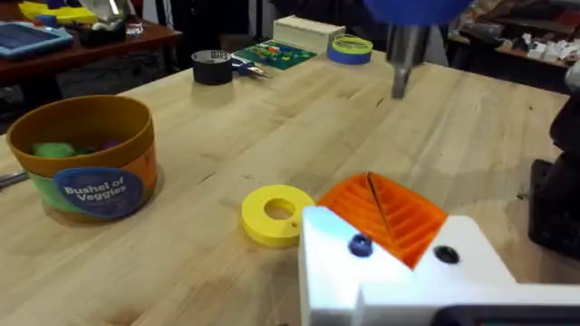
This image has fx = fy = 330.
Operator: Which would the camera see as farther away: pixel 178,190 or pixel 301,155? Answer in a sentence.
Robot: In terms of distance to the camera, between pixel 178,190 and pixel 301,155 the larger belongs to pixel 301,155.
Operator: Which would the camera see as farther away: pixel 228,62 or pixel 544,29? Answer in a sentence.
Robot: In terms of distance to the camera, between pixel 228,62 and pixel 544,29 the larger belongs to pixel 544,29.
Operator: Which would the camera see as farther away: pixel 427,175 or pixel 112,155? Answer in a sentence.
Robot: In terms of distance to the camera, between pixel 427,175 and pixel 112,155 the larger belongs to pixel 427,175.
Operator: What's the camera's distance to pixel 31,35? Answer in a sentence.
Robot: The camera sees pixel 31,35 at a depth of 119.5 centimeters.
